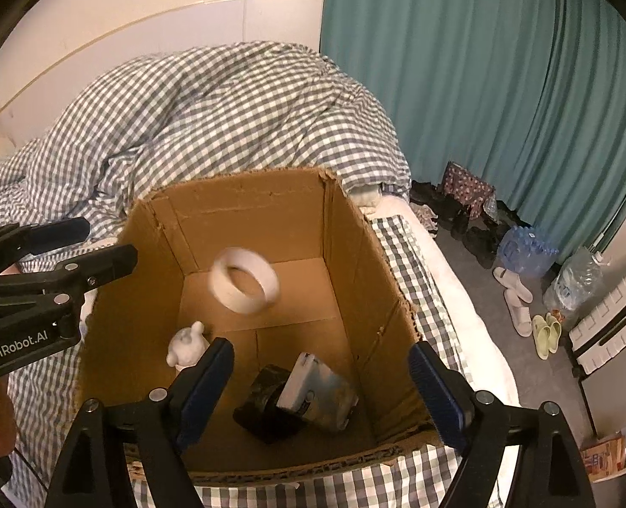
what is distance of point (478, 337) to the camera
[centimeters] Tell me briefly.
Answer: The z-distance from the camera to point (478, 337) is 27.4 centimetres.
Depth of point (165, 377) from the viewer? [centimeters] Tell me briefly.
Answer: In camera coordinates, point (165, 377) has a depth of 22.4 centimetres.
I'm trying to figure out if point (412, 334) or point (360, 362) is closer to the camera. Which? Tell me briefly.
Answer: Point (412, 334) and point (360, 362) differ in depth, and the closer of them is point (412, 334).
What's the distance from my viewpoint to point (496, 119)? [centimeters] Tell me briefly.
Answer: The distance between the lens and point (496, 119) is 122.7 centimetres.
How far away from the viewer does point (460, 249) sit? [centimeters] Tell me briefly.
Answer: From the lens, point (460, 249) is about 129.8 centimetres away.
